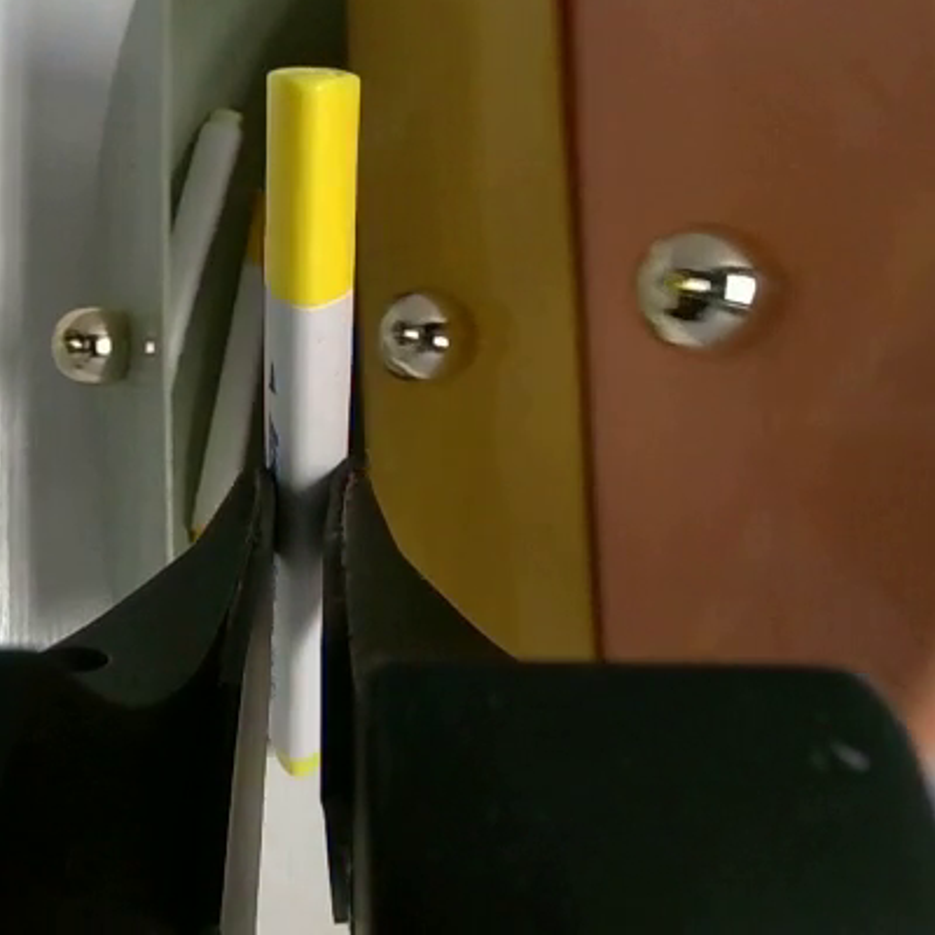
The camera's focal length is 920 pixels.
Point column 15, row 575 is 0 centimetres above the tabletop.
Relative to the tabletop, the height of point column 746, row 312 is 22 centimetres.
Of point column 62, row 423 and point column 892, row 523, point column 62, row 423 is lower.
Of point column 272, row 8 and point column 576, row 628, point column 576, row 628 is higher.
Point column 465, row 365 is 14 centimetres above the tabletop.
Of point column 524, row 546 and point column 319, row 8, point column 319, row 8 is lower.
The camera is 31 centimetres above the tabletop.
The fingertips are 18 centimetres off the tabletop.
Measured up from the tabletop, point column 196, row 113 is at 8 centimetres.
